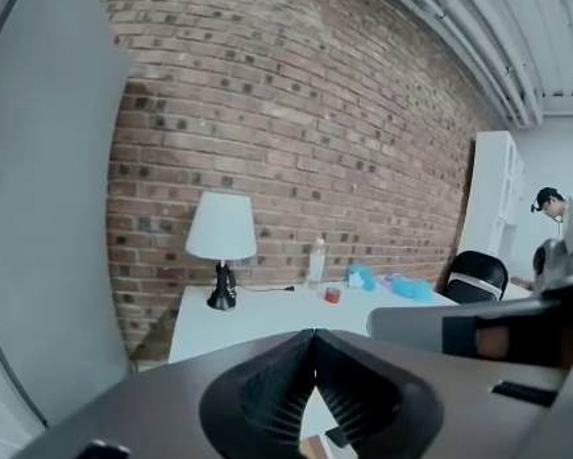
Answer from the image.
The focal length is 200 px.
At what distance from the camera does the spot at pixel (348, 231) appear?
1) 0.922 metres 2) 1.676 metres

1

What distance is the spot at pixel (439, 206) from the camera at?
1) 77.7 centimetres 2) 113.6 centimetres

2

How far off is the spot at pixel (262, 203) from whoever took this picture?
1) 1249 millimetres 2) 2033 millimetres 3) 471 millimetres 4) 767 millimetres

4

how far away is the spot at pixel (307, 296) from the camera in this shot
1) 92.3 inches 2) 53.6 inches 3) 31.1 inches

3

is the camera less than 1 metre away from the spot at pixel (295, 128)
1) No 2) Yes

2

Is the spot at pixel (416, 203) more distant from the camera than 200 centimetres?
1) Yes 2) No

2

